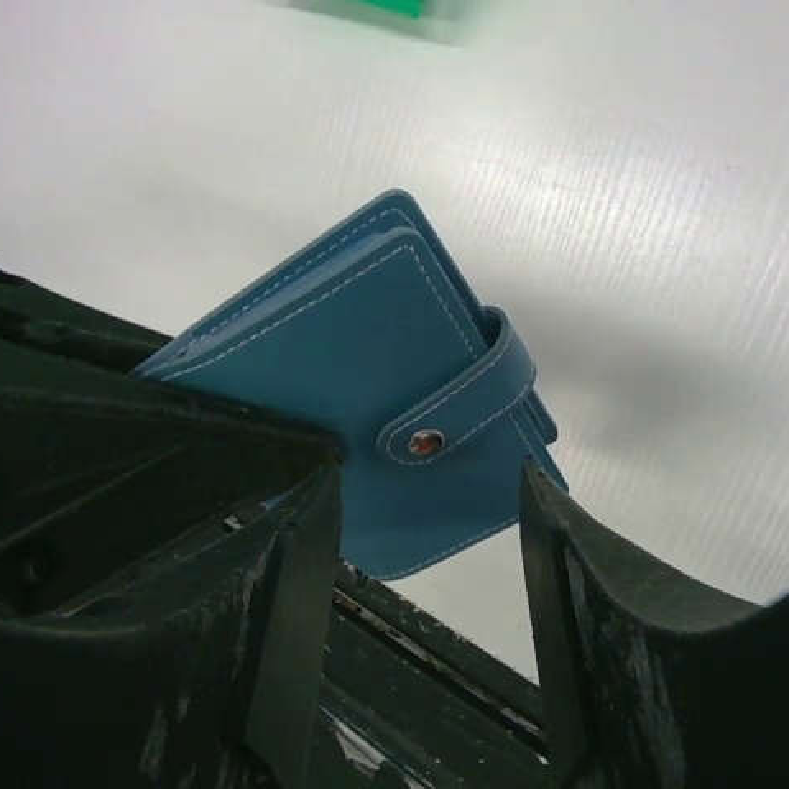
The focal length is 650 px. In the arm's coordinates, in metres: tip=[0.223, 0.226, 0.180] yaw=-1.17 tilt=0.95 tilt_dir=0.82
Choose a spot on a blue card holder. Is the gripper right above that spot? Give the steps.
Blue card holder: at (369, 341)
Where the gripper would land: (498, 463)
Gap right in the image ~ -0.012 m
Gap up in the image ~ 0.033 m
Image right, in the arm's axes = (cos(yaw), sin(yaw)) = (cos(-1.17), sin(-1.17)) = (0.390, -0.921)
Image up, in the arm's axes = (-sin(yaw), cos(yaw)) = (0.921, 0.390)
Move = gap right * image right + gap up * image up = -0.012 * (0.390, -0.921) + 0.033 * (0.921, 0.390) = (0.026, 0.024) m
Goal = tip + move = (0.223, 0.226) + (0.026, 0.024) = (0.249, 0.250) m
Distance to move = sqrt(0.026**2 + 0.024**2) = 0.035 m
Lined up (within 0.02 m)? 0.035 >= 0.02, so no
